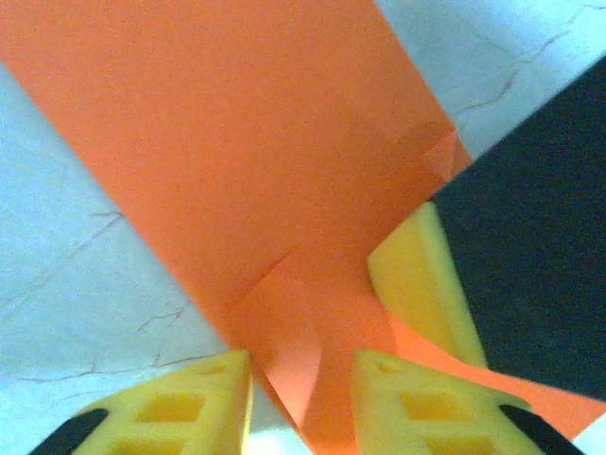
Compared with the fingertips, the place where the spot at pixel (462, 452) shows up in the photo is lower.
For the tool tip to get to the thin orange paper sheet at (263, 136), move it 0.010 meters left, 0.050 meters up and 0.036 meters forward.
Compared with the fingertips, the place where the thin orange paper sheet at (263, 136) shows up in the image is higher.
